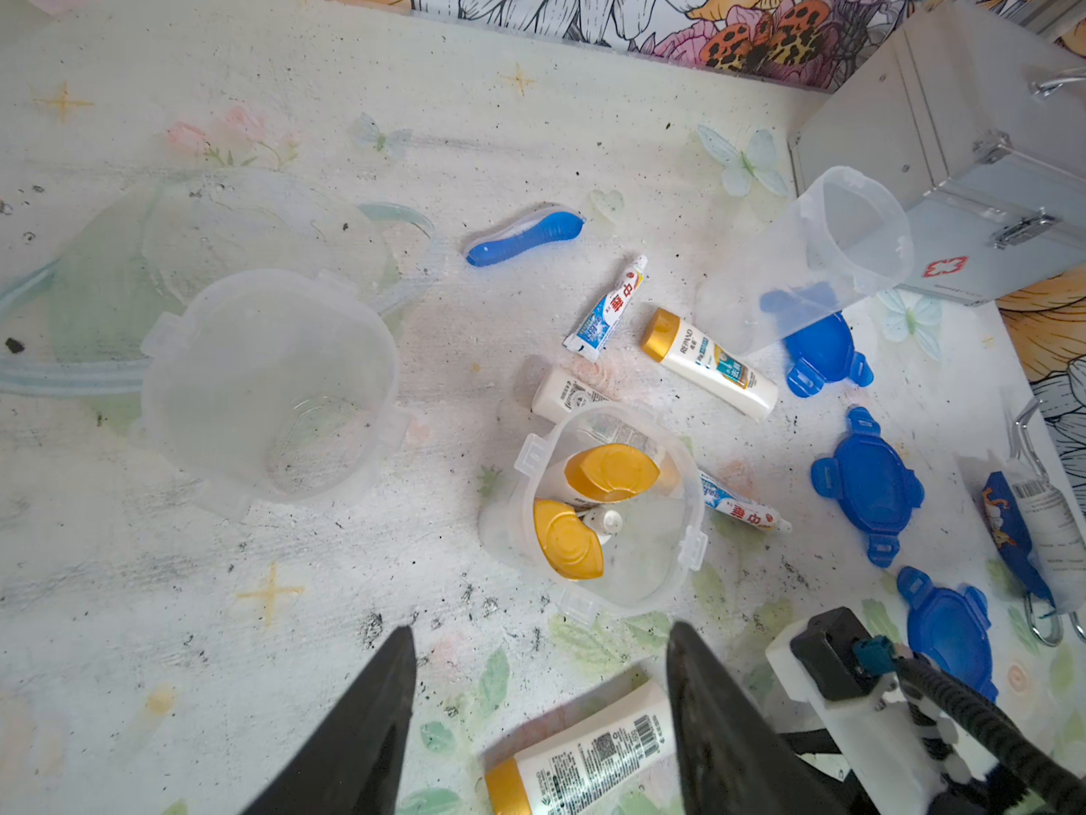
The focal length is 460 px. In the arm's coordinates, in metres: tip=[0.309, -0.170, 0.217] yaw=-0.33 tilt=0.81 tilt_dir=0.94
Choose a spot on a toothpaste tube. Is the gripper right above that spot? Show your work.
Toothpaste tube: at (594, 329)
Going straight down, the gripper lands at: (450, 580)
Gap right in the image ≈ 0.101 m
Gap up in the image ≈ 0.168 m
Image right, in the arm's axes = (cos(yaw), sin(yaw)) = (cos(-0.33), sin(-0.33)) = (0.946, -0.324)
Image up, in the arm's axes = (-sin(yaw), cos(yaw)) = (0.324, 0.946)
Move = gap right × image right + gap up × image up = 0.101 × (0.946, -0.324) + 0.168 × (0.324, 0.946) = (0.150, 0.126) m
Target = tip + move = (0.309, -0.170) + (0.150, 0.126) = (0.459, -0.044) m
Distance to move = √(0.150² + 0.126²) = 0.196 m
Lined up (within 0.02 m)? 0.196 ≥ 0.02, so no
